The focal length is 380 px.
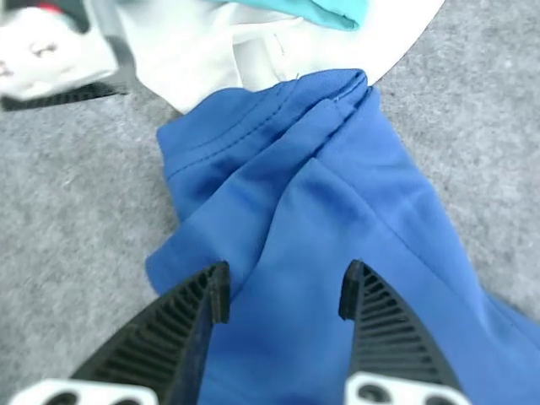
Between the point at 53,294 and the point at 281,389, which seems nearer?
the point at 281,389

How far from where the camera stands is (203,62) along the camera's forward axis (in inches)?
7.19

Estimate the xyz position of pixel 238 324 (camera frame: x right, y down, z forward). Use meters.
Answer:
(-0.010, 0.048, 0.147)

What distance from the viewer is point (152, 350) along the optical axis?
8.5cm

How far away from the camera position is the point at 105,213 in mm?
185

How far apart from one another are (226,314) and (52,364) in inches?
4.14

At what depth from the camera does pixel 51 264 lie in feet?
0.60

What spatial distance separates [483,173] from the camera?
16.2 cm

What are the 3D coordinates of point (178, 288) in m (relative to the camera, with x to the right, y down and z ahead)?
(-0.024, 0.025, 0.106)

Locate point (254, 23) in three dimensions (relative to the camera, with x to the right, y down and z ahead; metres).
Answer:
(-0.005, -0.080, 0.178)

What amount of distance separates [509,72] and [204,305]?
6.47 inches

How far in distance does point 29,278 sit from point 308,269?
0.13m

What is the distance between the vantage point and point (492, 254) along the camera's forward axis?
15.5 centimetres

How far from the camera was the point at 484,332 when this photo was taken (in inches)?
5.33

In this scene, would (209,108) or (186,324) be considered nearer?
(186,324)

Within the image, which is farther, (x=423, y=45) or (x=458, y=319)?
(x=423, y=45)

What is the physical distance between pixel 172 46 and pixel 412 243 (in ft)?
0.46

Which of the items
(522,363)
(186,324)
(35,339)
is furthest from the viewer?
(35,339)

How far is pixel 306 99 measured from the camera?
15.1cm

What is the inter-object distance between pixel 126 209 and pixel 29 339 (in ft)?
0.24

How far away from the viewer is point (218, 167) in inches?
6.21

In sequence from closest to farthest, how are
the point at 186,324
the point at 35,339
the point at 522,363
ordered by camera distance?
the point at 186,324 < the point at 522,363 < the point at 35,339

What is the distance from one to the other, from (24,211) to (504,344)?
0.22 metres
